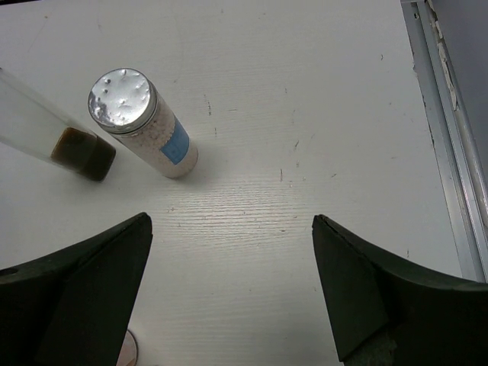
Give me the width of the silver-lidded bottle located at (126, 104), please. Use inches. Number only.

2.1

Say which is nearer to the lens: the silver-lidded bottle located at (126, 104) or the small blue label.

silver-lidded bottle

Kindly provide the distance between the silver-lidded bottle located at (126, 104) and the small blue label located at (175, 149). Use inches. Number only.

3.2

